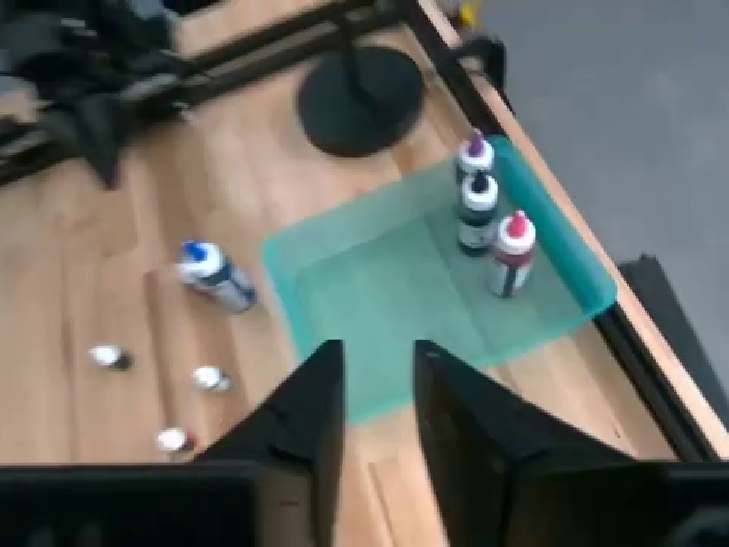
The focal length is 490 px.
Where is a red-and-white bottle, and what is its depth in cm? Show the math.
Pixel: (512, 249)
Opposite edges: (490, 250), (533, 256)
Size in pixels = sqrt((533 - 490)^2 + (256 - 250)^2) = 43 px
Actual size: about 3.3 cm
Depth = focal length * actual size / size in pixels = 490 * 3.3 / 43 = 37.6 cm
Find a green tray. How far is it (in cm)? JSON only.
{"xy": [380, 286], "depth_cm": 49.2}
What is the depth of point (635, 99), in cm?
151.6
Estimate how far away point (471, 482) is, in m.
0.07
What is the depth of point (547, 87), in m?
1.60
